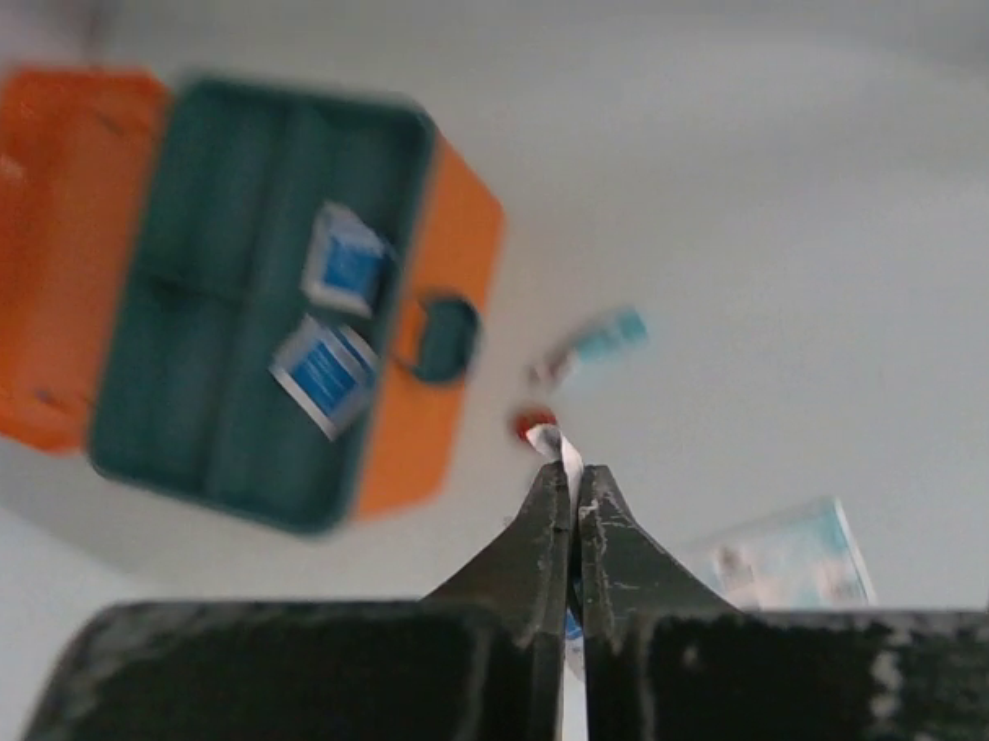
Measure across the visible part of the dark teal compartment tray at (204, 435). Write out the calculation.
Physical span ≈ 21.3 cm
Edge pixels: (211, 505), (311, 95)
Apparent span = √((311 - 211)² + (505 - 95)²) = 422 px
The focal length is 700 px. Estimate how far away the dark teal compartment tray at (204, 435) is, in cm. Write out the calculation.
Depth = focal length × physical span / apparent span = 700 × 21.3 / 422 = 35.3 cm
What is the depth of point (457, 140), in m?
0.467
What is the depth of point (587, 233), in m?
0.447
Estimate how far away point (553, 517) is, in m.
0.110
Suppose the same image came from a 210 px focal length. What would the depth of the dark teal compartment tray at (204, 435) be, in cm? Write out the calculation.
Depth = focal length × physical span / apparent span = 210 × 21.3 / 422 = 10.6 cm
